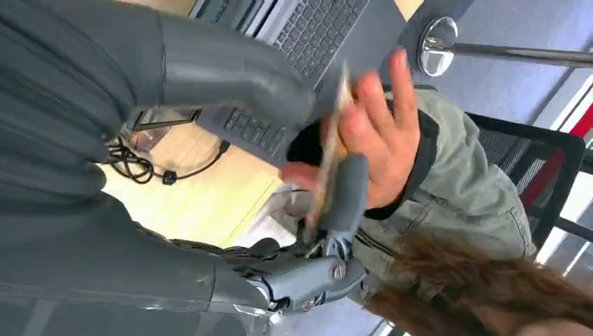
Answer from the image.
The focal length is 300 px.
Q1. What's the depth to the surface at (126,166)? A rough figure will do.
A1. 40 centimetres

